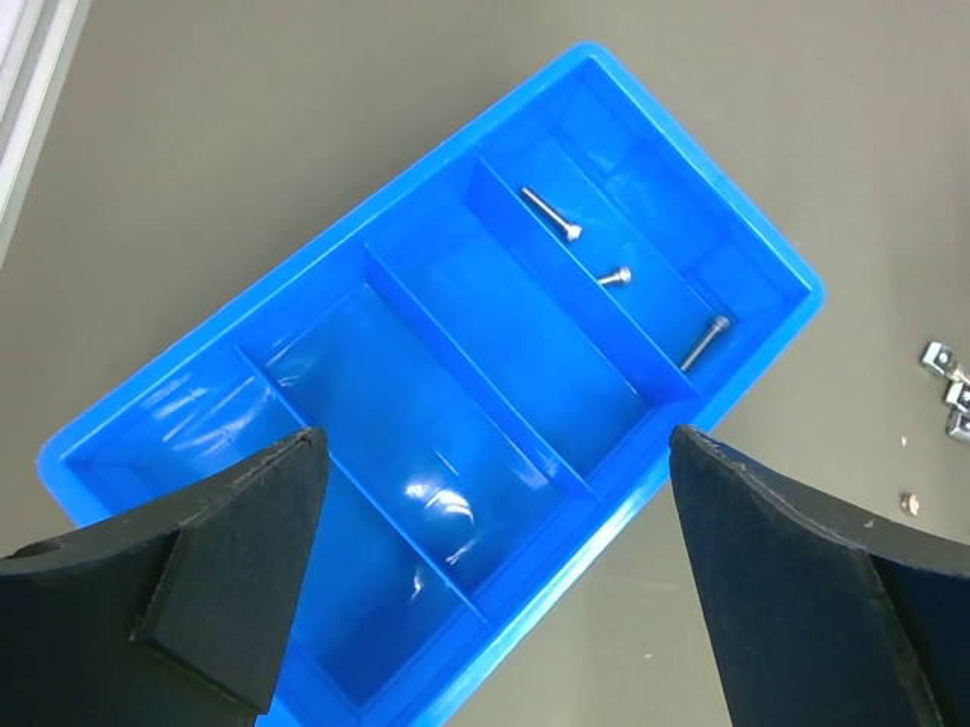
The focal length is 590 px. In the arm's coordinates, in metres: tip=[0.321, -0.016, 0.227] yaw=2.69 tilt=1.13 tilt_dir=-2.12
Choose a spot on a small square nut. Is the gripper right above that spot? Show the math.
Small square nut: pixel (937, 362)
Where the gripper would land: (430, 483)
Error right in the image ~ 0.367 m
Error up in the image ~ 0.088 m
Image right, in the arm's axes = (cos(yaw), sin(yaw)) = (cos(2.69), sin(2.69)) = (-0.900, 0.436)
Image up, in the arm's axes = (-sin(yaw), cos(yaw)) = (-0.436, -0.900)
Move = error right * image right + error up * image up = 0.367 * (-0.900, 0.436) + 0.088 * (-0.436, -0.900) = (-0.369, 0.081) m
New position = tip + move = (0.321, -0.016) + (-0.369, 0.081) = (-0.048, 0.065) m
Distance to move = sqrt((-0.369)**2 + 0.081**2) = 0.378 m
Lined up (within 0.02 m)? 0.378 >= 0.02, so no
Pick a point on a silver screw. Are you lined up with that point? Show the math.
Silver screw: pixel (622, 276)
Where the gripper would land: (430, 483)
Error right in the image ~ 0.123 m
Error up in the image ~ 0.135 m
Image right, in the arm's axes = (cos(yaw), sin(yaw)) = (cos(2.69), sin(2.69)) = (-0.900, 0.436)
Image up, in the arm's axes = (-sin(yaw), cos(yaw)) = (-0.436, -0.900)
Move = error right * image right + error up * image up = 0.123 * (-0.900, 0.436) + 0.135 * (-0.436, -0.900) = (-0.170, -0.068) m
New position = tip + move = (0.321, -0.016) + (-0.170, -0.068) = (0.151, -0.084) m
Distance to move = sqrt((-0.170)**2 + (-0.068)**2) = 0.183 m
Lined up (within 0.02 m)? 0.183 >= 0.02, so no
